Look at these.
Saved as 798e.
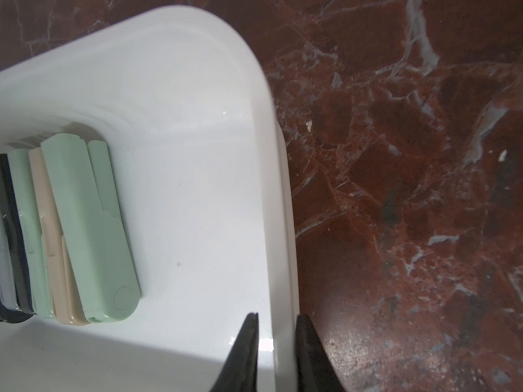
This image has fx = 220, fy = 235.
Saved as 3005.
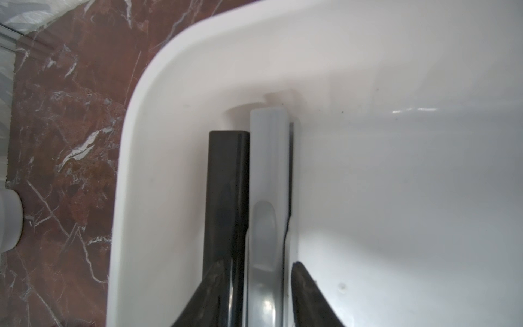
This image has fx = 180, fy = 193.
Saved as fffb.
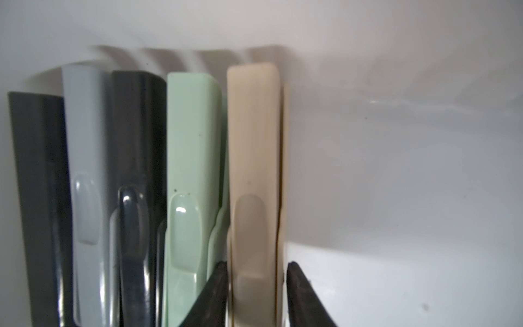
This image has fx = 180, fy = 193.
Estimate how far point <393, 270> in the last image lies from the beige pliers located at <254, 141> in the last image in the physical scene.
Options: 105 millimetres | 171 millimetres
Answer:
105 millimetres
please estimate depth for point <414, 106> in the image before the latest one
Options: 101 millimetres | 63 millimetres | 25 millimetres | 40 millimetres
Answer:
101 millimetres
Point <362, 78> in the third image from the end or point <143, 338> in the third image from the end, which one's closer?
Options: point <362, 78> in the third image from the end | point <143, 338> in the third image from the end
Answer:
point <362, 78> in the third image from the end
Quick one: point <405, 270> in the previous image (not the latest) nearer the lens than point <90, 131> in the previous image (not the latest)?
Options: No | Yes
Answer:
Yes
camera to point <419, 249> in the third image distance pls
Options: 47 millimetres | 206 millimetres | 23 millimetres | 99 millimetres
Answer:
99 millimetres
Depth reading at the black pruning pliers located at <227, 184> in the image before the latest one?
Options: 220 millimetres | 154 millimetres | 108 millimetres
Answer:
108 millimetres
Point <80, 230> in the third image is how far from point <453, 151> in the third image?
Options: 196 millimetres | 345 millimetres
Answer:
196 millimetres
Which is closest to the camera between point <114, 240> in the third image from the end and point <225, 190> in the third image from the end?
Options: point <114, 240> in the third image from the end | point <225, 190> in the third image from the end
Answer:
point <225, 190> in the third image from the end
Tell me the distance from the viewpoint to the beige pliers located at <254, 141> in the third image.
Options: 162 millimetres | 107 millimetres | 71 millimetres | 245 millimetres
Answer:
71 millimetres
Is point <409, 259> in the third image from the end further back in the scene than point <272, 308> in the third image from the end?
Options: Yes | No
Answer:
Yes
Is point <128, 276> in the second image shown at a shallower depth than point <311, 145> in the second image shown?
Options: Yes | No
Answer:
Yes
